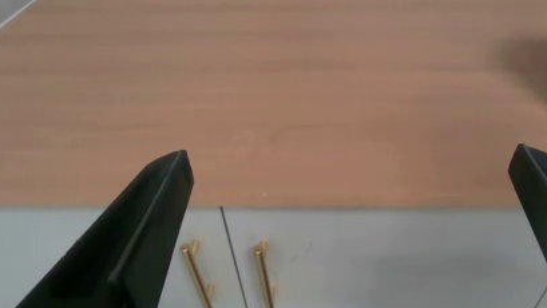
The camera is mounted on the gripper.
What's the distance from my viewpoint to the spot at pixel <526, 111>? (Unit: mm) Return JSON.

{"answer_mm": 490}

Is the spot at pixel <500, 139> or is the spot at pixel <150, 86> the farther one from the camera? Return JSON.

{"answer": "spot at pixel <150, 86>"}

Estimate depth: the spot at pixel <224, 83>. (Unit: mm) Return JSON.

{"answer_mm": 579}

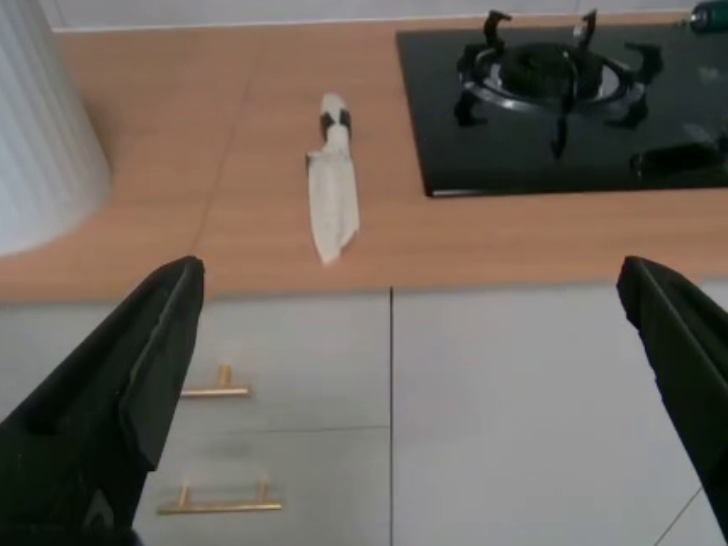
What's the distance from my viewpoint to the spot at pixel <462, 185>? (Unit: mm) Return JSON.

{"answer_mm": 486}

Is the spot at pixel <584, 143> or is the spot at pixel <421, 48> the farther one from the camera? Return JSON.

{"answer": "spot at pixel <421, 48>"}

Estimate depth: the spot at pixel <92, 75>. (Unit: mm) Return JSON.

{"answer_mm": 715}

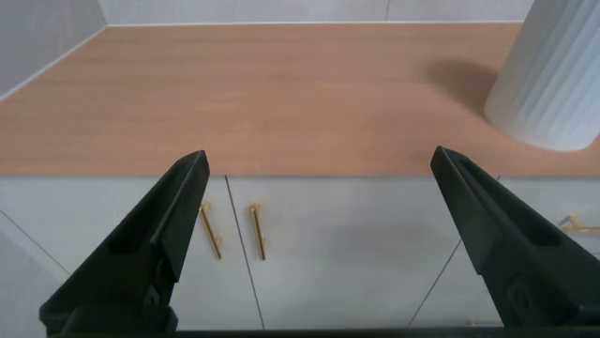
What's the distance from my viewpoint to the spot at pixel <250, 242>? (Unit: mm) Return JSON.

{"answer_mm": 534}

Is the spot at pixel <309, 23> or is the spot at pixel <466, 89> the farther one from the camera? Return JSON.

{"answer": "spot at pixel <309, 23>"}

Estimate depth: the spot at pixel <170, 48>. (Unit: mm) Return JSON.

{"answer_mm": 705}

